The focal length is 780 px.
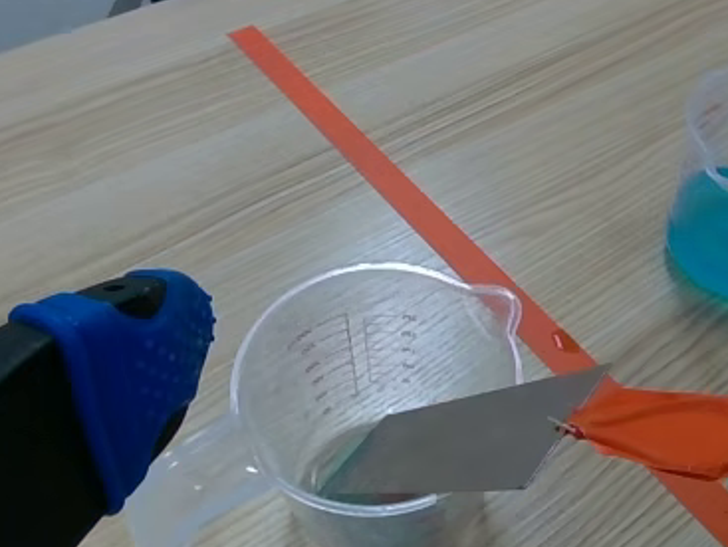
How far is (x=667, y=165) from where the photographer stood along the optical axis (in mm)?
434

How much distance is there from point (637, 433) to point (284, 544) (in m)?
0.182

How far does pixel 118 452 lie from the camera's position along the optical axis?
0.097 metres

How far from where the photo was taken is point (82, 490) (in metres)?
0.093

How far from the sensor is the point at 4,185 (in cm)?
44.9

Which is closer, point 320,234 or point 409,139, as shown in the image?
point 320,234

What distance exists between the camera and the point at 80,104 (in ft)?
1.612

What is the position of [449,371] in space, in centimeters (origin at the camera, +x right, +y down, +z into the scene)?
(3.4, 3.9, 30.8)

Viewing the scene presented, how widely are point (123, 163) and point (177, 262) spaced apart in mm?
85

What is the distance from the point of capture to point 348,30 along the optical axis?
0.534 metres

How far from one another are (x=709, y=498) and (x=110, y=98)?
40.3 centimetres

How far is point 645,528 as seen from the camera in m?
0.300

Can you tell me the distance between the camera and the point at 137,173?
0.450 meters

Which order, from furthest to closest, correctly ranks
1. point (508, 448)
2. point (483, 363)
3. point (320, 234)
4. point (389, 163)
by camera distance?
point (389, 163) → point (320, 234) → point (483, 363) → point (508, 448)

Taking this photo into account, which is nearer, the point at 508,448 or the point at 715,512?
the point at 508,448

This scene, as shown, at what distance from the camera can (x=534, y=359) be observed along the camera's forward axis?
354mm

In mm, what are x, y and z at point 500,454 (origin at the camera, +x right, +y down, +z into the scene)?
(38, 50, 214)

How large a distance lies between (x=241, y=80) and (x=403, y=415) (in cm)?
27.6

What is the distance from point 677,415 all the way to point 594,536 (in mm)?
156

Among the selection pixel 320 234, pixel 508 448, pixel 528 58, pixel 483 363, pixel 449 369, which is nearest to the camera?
pixel 508 448

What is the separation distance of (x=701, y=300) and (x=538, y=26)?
25.0 centimetres

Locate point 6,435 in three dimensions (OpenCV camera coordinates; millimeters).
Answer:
(-35, 16, 81)
